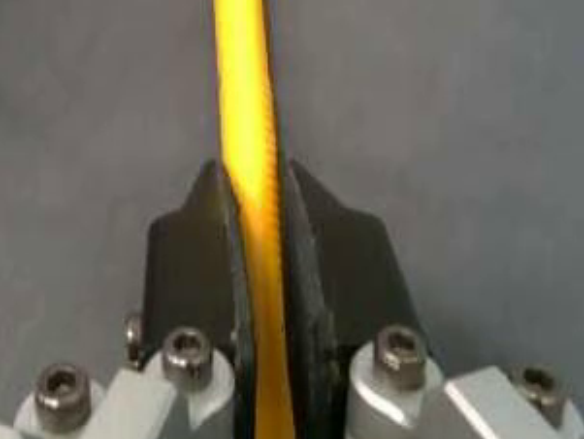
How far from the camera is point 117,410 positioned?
75 millimetres

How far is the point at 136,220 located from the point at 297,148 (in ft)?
0.138

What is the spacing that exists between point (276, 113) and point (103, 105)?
0.045 metres

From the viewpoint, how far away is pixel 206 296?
0.102 meters

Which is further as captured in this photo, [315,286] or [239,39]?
[239,39]

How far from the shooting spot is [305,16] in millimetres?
169

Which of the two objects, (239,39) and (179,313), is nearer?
(179,313)

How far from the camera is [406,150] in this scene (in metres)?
0.161

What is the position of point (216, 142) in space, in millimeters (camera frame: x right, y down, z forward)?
(-19, -15, 159)

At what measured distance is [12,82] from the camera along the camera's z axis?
0.158 meters

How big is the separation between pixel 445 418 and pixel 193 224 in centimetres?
5.4

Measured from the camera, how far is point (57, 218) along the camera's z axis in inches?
5.93

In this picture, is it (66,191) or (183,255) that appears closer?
(183,255)

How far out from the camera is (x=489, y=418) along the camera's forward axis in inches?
3.05

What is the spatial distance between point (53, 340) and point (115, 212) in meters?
0.028

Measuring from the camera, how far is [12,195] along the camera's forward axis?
0.151 meters

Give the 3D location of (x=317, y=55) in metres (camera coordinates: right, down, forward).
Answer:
(0.006, -0.032, 0.167)

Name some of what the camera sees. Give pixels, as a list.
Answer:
- hanger (241, 32)
